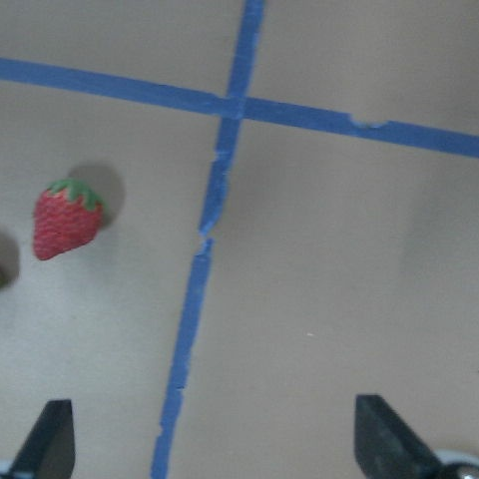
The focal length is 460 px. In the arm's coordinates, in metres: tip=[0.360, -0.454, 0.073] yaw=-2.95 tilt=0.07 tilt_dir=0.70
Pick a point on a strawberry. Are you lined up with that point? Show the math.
Strawberry: at (69, 210)
Where the gripper would land: (210, 331)
Offset right in the image: about -0.061 m
Offset up in the image: about 0.066 m
Image right, in the arm's axes = (cos(yaw), sin(yaw)) = (cos(-2.95), sin(-2.95)) = (-0.982, -0.190)
Image up, in the arm's axes = (-sin(yaw), cos(yaw)) = (0.190, -0.982)
Move = offset right * image right + offset up * image up = -0.061 * (-0.982, -0.190) + 0.066 * (0.190, -0.982) = (0.072, -0.053) m
Target = tip + move = (0.360, -0.454) + (0.072, -0.053) = (0.432, -0.507) m
Distance to move = sqrt(0.072^2 + (-0.053)^2) = 0.089 m
Lined up (within 0.02 m)? 0.089 >= 0.02, so no
